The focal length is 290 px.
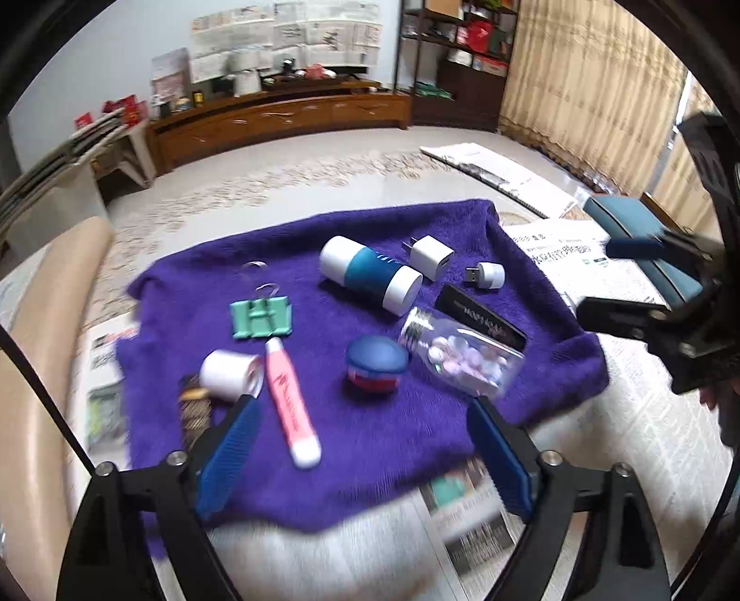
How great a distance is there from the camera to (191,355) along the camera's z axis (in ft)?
0.607

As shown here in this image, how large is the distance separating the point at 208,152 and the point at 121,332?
183.2cm

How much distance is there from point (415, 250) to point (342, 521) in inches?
8.27

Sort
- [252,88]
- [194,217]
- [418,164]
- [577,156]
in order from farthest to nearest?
[577,156], [252,88], [418,164], [194,217]

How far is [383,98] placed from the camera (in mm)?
1691

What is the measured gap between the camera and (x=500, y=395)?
0.167 metres

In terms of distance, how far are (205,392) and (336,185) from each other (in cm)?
30.7

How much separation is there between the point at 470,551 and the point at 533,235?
356mm

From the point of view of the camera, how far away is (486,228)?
27.1 centimetres

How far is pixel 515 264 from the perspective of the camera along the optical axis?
0.798 feet

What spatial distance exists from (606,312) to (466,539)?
5.90 inches

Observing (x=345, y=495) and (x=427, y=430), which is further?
(x=427, y=430)

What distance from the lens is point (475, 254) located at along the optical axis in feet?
0.876

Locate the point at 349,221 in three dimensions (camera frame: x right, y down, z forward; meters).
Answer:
(-0.019, -0.072, 0.256)

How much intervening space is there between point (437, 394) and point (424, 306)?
0.075 m

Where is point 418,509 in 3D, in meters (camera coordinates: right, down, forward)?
(0.030, 0.122, 0.135)

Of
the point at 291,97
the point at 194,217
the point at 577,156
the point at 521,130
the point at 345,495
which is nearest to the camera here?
the point at 345,495

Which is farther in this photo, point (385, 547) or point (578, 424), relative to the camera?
point (578, 424)

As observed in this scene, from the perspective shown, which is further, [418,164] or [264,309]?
[418,164]

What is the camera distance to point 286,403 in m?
0.161

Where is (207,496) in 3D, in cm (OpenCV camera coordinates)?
(-4.3, 5.1, 5.4)

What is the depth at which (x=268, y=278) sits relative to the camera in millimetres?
240

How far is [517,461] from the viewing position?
6.4cm
